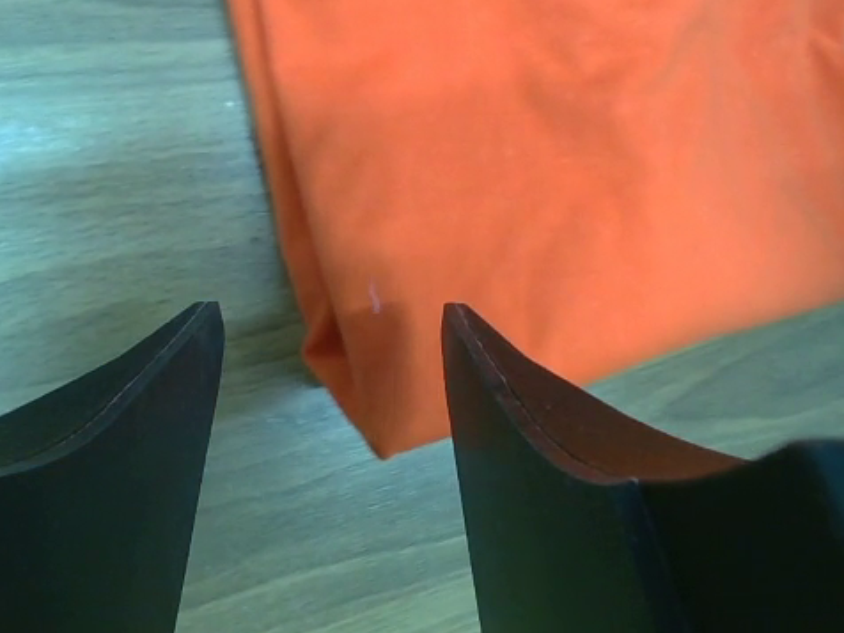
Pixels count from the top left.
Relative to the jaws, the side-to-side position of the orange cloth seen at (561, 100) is 6.3 centimetres to the right.
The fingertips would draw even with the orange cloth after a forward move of 7.1 centimetres.
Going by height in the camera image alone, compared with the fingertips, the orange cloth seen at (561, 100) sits higher.
